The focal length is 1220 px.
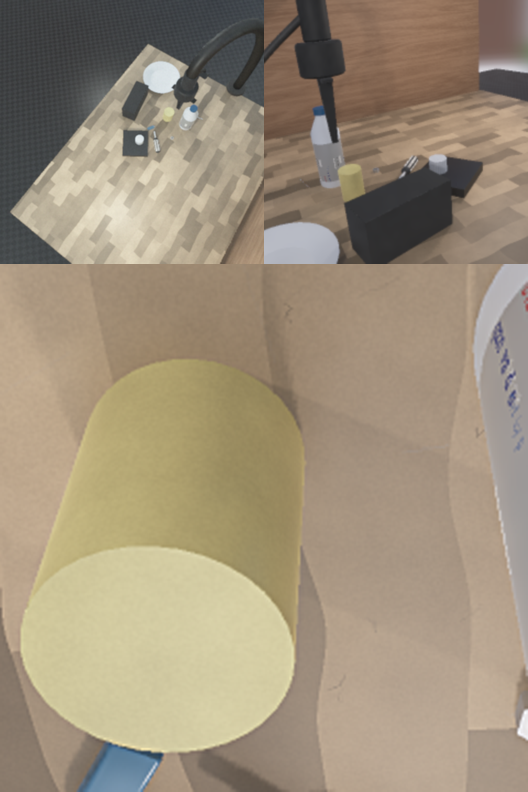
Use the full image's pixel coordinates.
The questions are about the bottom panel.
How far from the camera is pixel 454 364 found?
23.6 centimetres

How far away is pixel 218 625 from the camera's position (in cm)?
19.7

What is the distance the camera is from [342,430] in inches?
9.70

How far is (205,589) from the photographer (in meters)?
0.193

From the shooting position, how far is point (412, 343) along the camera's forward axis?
23.4cm

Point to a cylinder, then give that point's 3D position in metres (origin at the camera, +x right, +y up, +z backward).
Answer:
[172, 562], at (-0.014, -0.005, -0.191)

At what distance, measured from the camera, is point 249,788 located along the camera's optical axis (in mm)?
309

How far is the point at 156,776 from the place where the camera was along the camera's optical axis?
30.7cm

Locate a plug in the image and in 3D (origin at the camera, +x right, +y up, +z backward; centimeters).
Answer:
[112, 787], at (-3.7, -6.3, -30.0)
